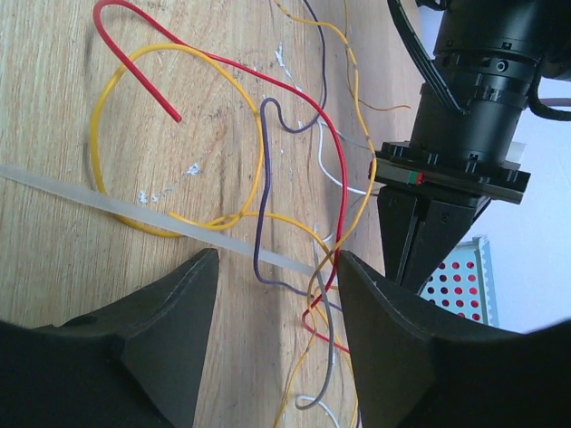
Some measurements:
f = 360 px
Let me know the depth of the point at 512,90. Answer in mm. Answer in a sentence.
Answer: It's about 188 mm away.
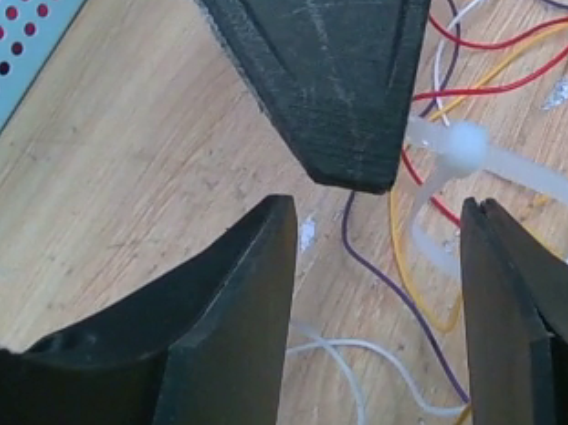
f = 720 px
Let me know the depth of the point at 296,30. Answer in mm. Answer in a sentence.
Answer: It's about 100 mm away.
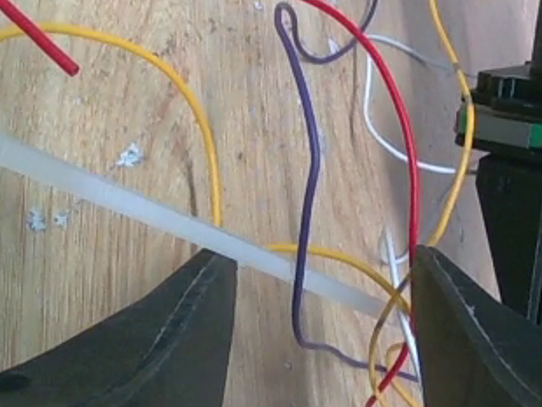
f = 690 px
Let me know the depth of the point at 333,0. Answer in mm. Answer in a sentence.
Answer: It's about 252 mm away.
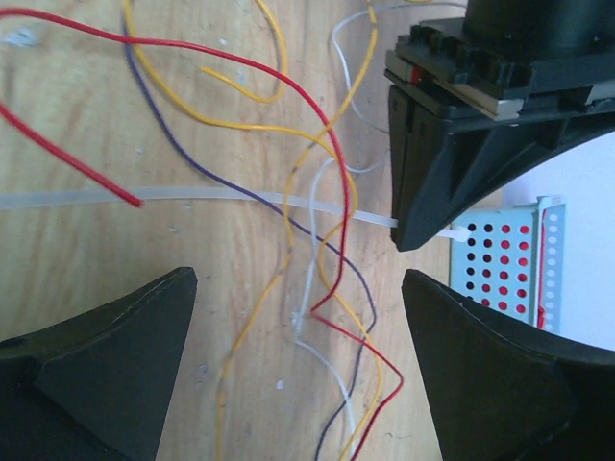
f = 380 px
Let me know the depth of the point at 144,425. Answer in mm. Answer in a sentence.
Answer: It's about 105 mm away.
